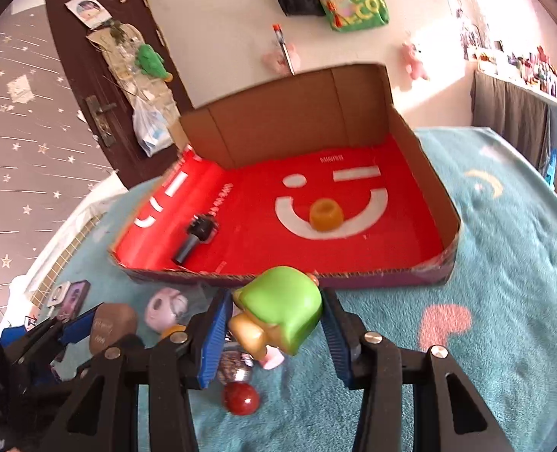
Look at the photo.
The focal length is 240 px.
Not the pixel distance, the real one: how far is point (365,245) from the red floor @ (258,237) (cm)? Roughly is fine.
It's about 12 cm.

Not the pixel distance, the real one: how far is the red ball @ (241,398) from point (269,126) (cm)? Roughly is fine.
It's about 37 cm.

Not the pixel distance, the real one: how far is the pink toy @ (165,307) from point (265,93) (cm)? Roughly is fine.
It's about 32 cm.

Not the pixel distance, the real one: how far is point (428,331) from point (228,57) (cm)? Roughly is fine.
It's about 151 cm.

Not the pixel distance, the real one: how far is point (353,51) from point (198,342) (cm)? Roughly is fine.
It's about 142 cm.

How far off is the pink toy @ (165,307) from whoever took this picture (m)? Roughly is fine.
It's 0.20 m away.

